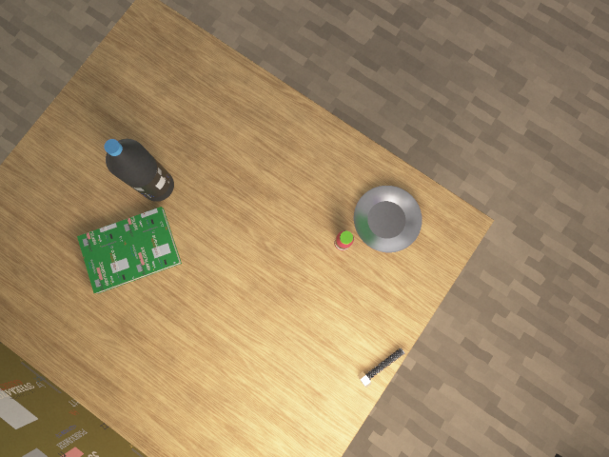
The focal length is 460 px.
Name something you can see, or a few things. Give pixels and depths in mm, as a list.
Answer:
- bolt (380, 367): 1126 mm
- bottle (343, 240): 1093 mm
- book (128, 250): 1151 mm

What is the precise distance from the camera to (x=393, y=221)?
47.26 inches

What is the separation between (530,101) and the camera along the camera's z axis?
2.179m

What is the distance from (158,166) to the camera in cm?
106.7

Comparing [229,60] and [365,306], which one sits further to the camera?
[229,60]

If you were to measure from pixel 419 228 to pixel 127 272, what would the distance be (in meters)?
0.744

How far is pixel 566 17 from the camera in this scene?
7.379ft

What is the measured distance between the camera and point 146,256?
115.0 cm

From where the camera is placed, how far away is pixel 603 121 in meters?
2.172

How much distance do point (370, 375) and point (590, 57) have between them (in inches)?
78.04

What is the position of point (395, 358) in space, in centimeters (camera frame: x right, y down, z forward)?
(21.9, 31.5, 113.0)

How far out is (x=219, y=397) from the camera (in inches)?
44.35

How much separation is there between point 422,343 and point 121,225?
4.515ft

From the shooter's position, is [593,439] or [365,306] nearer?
[365,306]

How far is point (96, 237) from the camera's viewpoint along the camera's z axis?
1.154 metres

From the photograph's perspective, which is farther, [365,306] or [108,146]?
[365,306]

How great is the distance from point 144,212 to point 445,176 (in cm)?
142.4

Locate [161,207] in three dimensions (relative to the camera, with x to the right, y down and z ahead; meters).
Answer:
(-0.367, -0.055, 1.170)
